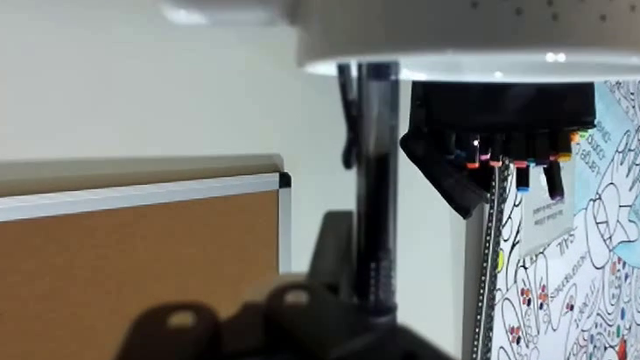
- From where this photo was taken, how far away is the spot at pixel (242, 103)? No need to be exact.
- The distance between the lens and the spot at pixel (242, 103) is 709 mm.
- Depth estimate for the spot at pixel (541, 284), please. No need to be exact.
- Relative to the camera, the spot at pixel (541, 284) sits at a depth of 1249 mm.
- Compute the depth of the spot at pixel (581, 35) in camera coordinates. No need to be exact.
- Seen from the camera, the spot at pixel (581, 35) lies at a depth of 110 mm.
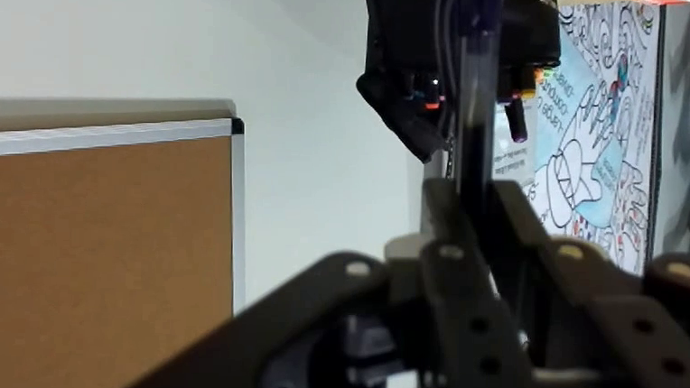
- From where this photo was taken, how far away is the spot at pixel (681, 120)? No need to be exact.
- The distance between the lens and the spot at pixel (681, 120) is 2153 mm.
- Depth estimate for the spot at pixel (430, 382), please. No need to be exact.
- Relative to the camera, the spot at pixel (430, 382) sits at a depth of 101 mm.
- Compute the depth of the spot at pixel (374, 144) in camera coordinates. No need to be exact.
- Seen from the camera, the spot at pixel (374, 144) lies at a depth of 945 mm.
